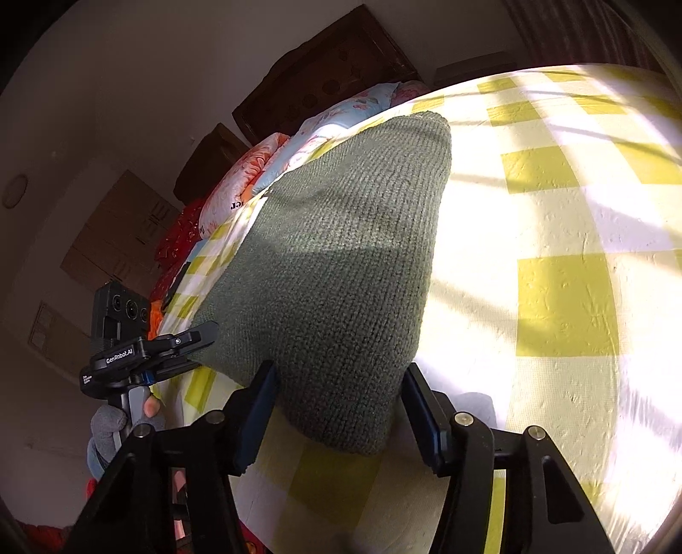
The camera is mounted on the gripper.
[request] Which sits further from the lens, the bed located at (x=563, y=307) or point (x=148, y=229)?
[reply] I'd go with point (x=148, y=229).
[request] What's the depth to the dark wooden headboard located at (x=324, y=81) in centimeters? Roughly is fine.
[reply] I'd say 133 centimeters.
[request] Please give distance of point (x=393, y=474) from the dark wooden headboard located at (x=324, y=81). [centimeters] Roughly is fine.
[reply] I get 197 centimeters.
